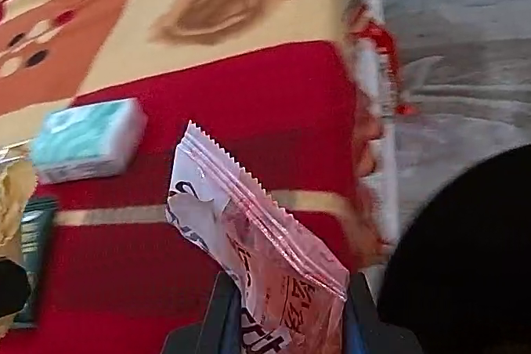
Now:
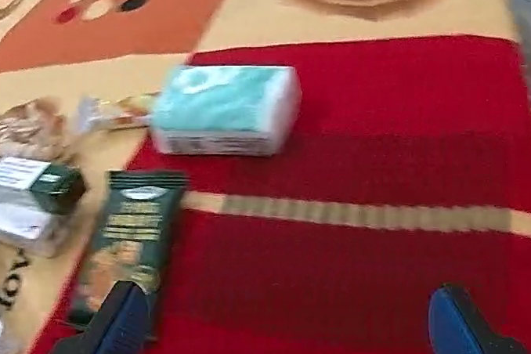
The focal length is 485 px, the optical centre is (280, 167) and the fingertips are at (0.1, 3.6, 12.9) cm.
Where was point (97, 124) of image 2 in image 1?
[0, 167]
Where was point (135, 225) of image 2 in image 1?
[20, 242]
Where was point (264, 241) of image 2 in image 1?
[114, 243]
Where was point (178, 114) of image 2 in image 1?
[46, 151]
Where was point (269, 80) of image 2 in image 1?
[114, 112]
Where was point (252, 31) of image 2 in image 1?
[120, 70]
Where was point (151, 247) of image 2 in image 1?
[31, 257]
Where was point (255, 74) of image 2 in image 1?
[105, 108]
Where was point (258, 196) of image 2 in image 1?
[109, 207]
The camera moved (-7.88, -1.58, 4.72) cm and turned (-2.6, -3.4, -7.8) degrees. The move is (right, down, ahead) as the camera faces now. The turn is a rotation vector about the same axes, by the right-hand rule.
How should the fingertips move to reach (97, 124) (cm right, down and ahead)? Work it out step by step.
Match in image 1: (0, 167)
Lens distortion: too large to triangulate
Estimated depth ~ 30.7 cm
Right of the camera ~ -12.2 cm
Down from the camera ~ -2.9 cm
Offset = (right, down, depth) - fingertips = (-12.2, -2.9, 30.7) - (0.1, 3.6, 12.9) = (-12.3, -6.5, 17.8) cm
Would the fingertips close on that exact spot? no
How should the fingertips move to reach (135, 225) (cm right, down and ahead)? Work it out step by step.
Match in image 1: (20, 242)
Lens distortion: too large to triangulate
Estimated depth ~ 23.7 cm
Right of the camera ~ -7.3 cm
Down from the camera ~ 2.9 cm
Offset = (right, down, depth) - fingertips = (-7.3, 2.9, 23.7) - (0.1, 3.6, 12.9) = (-7.4, -0.7, 10.8) cm
Would the fingertips close on that exact spot? no
